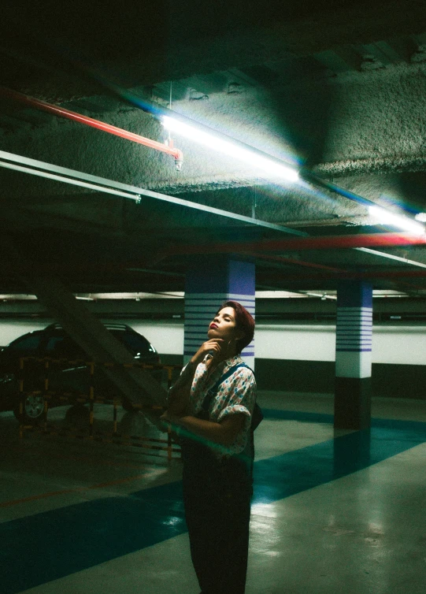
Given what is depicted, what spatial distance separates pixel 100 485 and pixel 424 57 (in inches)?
251

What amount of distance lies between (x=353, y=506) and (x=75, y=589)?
3.72m

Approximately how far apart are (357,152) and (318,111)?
1.37ft

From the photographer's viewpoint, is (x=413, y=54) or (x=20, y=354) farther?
(x=20, y=354)

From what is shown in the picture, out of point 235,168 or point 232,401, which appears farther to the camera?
point 235,168

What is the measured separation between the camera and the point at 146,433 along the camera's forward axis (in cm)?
1276

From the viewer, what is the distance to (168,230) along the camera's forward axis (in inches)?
358

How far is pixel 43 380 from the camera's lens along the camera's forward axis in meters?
13.3

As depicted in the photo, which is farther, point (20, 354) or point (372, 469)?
point (20, 354)

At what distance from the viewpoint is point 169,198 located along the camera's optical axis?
19.8ft

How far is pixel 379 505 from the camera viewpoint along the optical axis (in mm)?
7586

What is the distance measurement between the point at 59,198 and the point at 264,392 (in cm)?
1509

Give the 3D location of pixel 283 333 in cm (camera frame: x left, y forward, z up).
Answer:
(-239, 2223, -123)

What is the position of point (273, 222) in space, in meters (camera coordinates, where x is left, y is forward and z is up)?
(-0.73, 7.96, 0.90)

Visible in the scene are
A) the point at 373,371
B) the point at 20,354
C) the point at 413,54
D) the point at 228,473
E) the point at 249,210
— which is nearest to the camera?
the point at 228,473

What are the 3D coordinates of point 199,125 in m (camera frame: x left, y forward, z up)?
(0.08, 3.84, 1.00)

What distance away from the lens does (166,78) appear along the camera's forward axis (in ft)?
11.3

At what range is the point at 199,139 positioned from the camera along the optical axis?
3.92 metres

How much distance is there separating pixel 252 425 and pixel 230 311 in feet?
1.97

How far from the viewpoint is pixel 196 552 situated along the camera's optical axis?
3.30 metres

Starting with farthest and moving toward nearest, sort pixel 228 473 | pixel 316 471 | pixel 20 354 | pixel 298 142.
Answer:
pixel 20 354 > pixel 316 471 > pixel 298 142 > pixel 228 473

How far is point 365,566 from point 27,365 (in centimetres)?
916

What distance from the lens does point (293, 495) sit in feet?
26.0
